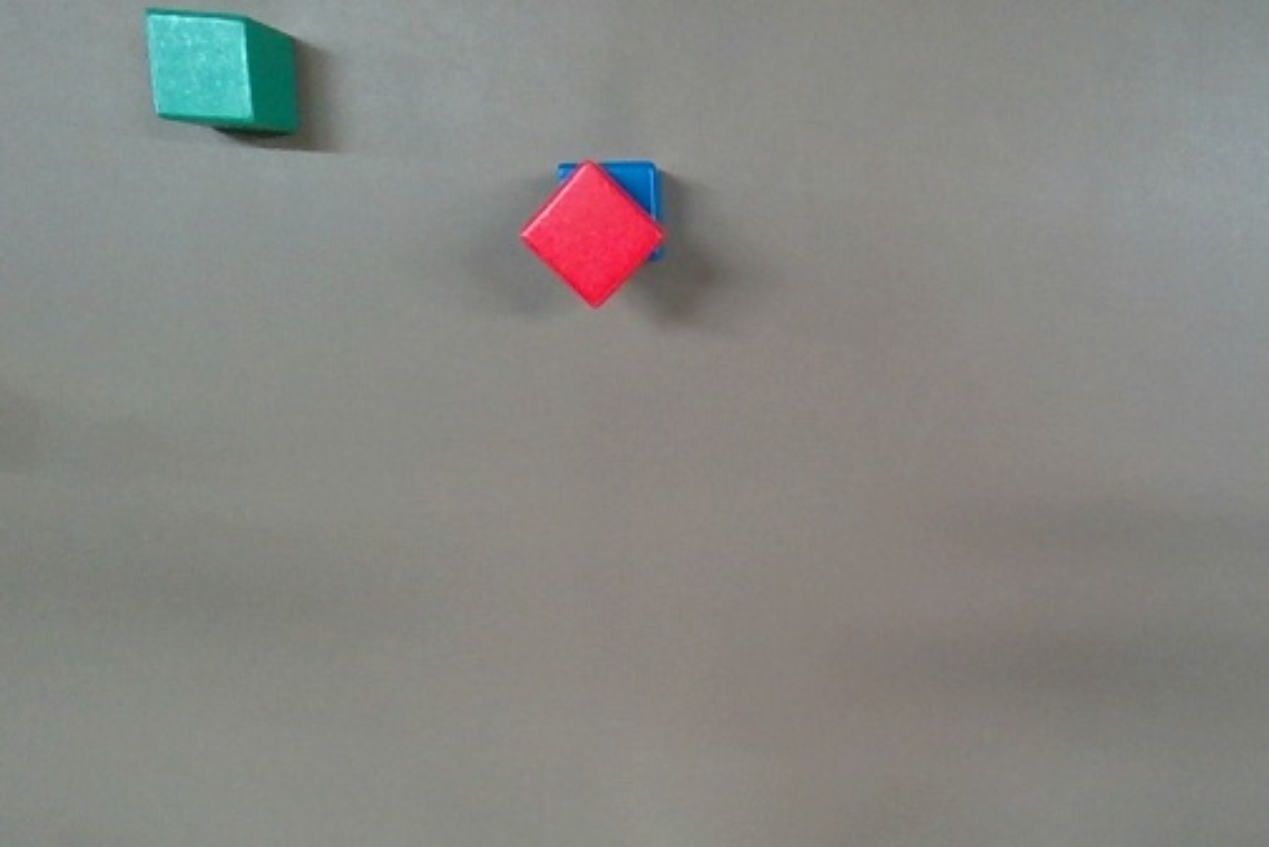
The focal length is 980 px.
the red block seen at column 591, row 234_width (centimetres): 5.0
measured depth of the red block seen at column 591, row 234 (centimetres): 46.2
